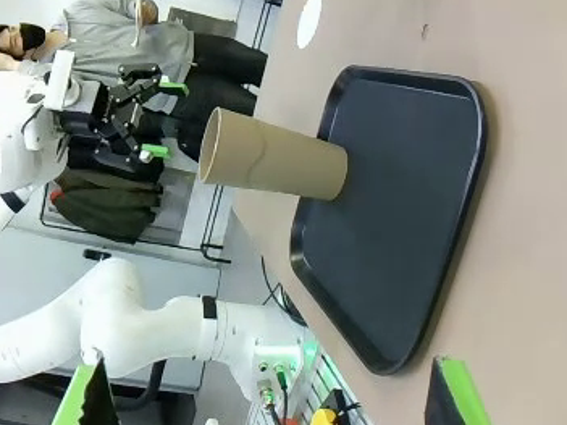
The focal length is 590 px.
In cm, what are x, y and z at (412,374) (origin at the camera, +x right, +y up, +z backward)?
(10.8, -13.4, -46.9)

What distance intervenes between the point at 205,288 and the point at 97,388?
15.028 ft

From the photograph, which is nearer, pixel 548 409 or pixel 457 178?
pixel 548 409

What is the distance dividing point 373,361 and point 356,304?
8.9 cm

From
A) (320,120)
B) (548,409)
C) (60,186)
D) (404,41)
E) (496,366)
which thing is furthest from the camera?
(60,186)

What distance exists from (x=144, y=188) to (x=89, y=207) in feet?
1.414

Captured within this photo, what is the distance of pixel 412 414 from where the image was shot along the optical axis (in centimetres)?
45.4

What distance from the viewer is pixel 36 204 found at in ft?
13.631

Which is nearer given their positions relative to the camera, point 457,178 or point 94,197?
point 457,178

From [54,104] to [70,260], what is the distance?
3.911 meters

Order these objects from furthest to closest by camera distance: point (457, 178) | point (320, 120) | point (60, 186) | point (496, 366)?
point (60, 186), point (320, 120), point (457, 178), point (496, 366)

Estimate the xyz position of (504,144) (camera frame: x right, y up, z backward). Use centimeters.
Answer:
(16.4, 5.0, -41.4)

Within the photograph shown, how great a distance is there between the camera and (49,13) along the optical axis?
3.812 meters

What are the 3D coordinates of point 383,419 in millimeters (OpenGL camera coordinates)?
(89, -181, -489)

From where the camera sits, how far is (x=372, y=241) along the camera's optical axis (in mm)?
580

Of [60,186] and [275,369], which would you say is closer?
[275,369]

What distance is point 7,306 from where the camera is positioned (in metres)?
4.233

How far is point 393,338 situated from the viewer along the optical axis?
1.669 feet

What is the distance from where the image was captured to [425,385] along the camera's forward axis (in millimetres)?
449

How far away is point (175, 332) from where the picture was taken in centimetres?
95.4

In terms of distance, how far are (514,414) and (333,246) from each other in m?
0.343

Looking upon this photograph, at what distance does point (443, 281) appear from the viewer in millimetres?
446

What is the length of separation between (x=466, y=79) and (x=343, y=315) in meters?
0.275
